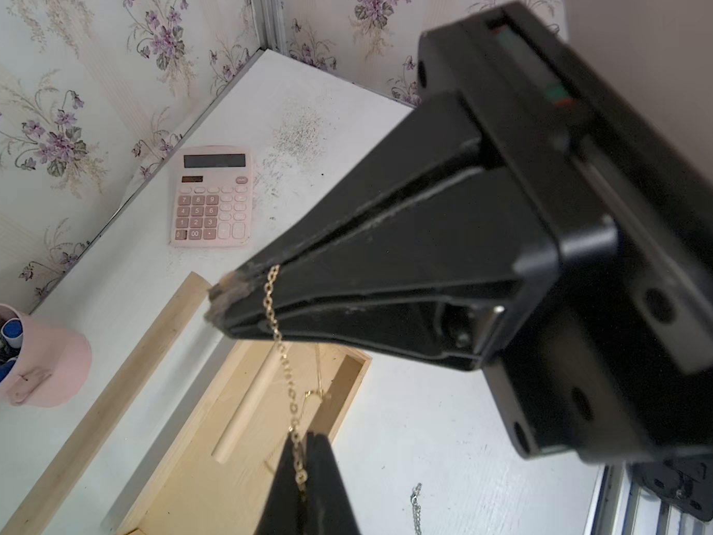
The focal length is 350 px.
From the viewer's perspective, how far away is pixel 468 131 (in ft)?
0.273

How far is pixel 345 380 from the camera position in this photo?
43.9 centimetres

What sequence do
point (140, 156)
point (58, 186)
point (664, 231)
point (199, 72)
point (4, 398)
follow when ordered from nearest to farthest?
point (664, 231) → point (4, 398) → point (58, 186) → point (140, 156) → point (199, 72)

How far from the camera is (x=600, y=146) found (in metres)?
0.080

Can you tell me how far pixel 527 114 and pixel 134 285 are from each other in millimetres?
518

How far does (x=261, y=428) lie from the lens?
0.411 m

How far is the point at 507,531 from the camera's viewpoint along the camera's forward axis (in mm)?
404

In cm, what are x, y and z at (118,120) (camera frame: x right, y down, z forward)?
(-35.3, -20.3, 46.4)

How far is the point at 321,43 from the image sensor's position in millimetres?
665

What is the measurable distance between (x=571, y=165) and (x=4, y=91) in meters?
0.513

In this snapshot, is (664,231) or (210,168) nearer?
(664,231)

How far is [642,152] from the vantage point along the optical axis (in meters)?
0.075

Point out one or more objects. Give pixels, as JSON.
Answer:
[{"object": "gold chain necklace", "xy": [280, 345]}]

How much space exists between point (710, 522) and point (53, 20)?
0.867m

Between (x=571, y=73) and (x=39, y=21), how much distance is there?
51.1 cm

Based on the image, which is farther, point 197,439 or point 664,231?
point 197,439

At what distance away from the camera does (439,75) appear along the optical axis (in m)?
0.099

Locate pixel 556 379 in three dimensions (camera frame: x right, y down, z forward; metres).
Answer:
(0.051, 0.027, 0.101)
